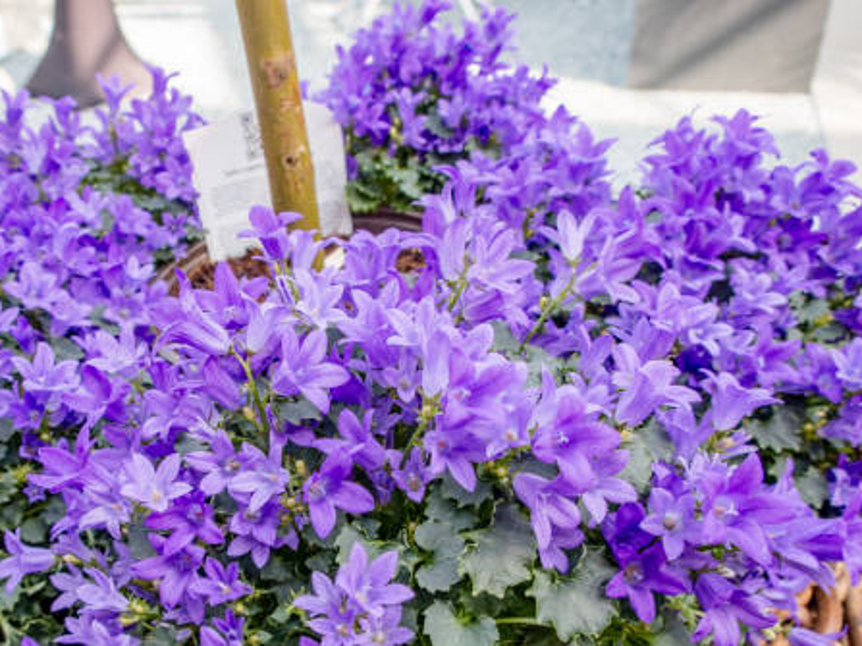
What depth would a depth sensor at the camera report for the plant label tag? Reply in plain English. Approximately 641 millimetres.
The surface at (805, 216) or the green leaf at (500, 552): which one is nearer the camera? Reply in plain English. The green leaf at (500, 552), it seems.
Could you estimate how far the surface at (805, 276) is from the camera? Reply in plain English. It's roughly 575 millimetres from the lens.
What is the depth value of the purple flower at (359, 606)? Reply in plain English. 404 millimetres.
